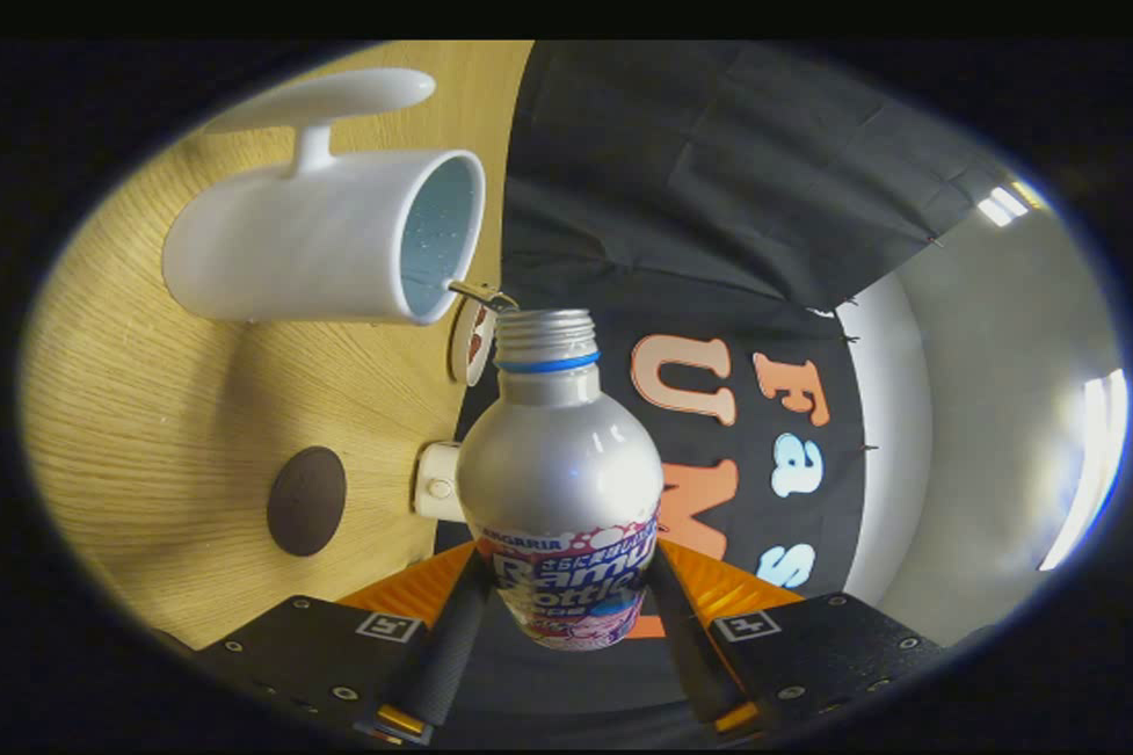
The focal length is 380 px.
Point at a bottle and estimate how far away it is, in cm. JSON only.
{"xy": [557, 461], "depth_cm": 9.6}
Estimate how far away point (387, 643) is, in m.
0.062
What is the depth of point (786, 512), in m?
0.957
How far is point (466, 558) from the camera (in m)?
0.125
